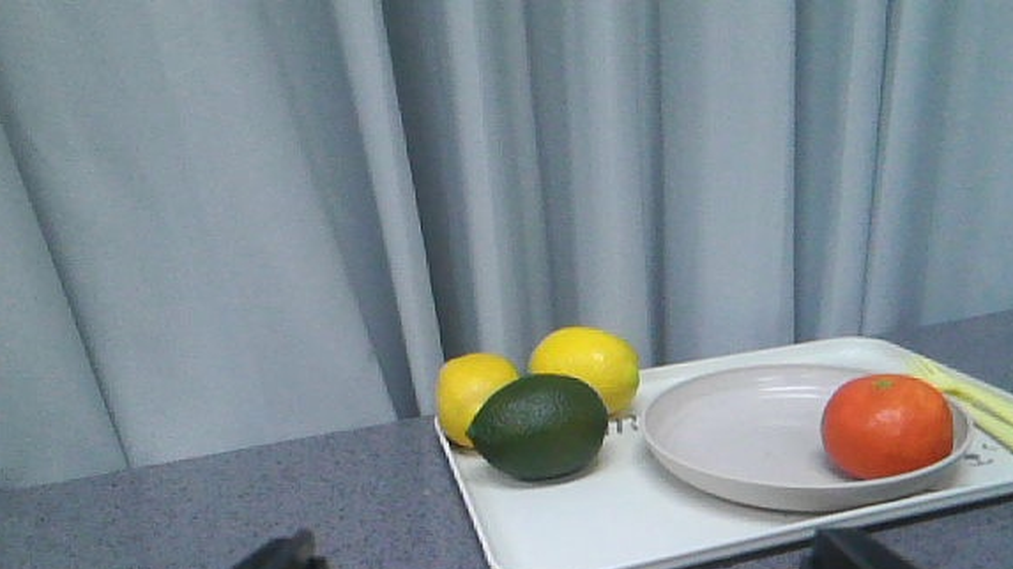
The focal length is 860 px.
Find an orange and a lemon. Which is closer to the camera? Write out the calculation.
Orange: at (888, 423), depth ≈ 47.6 cm
Lemon: at (589, 354), depth ≈ 60.5 cm
Compare the depths: 47.6 < 60.5
Answer: orange
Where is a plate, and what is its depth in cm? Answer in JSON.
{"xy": [734, 432], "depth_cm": 59.6}
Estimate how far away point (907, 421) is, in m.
0.47
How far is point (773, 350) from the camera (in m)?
0.72
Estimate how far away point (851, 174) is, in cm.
73.2
